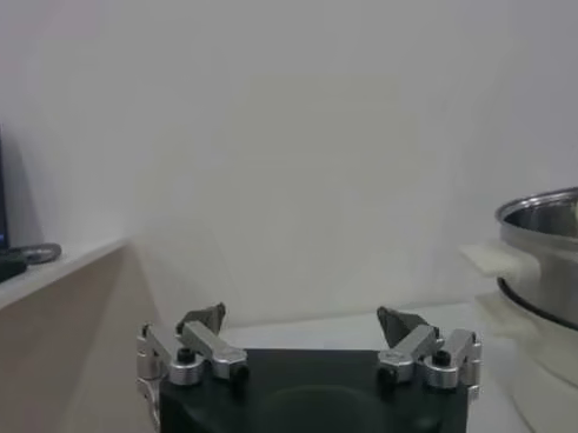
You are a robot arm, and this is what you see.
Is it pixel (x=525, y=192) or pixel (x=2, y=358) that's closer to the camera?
Pixel (x=525, y=192).
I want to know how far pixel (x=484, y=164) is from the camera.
683 mm.
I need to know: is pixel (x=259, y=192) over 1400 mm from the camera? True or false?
False.
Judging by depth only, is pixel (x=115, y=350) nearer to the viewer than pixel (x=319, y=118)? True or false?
False.
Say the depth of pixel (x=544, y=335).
336 mm.
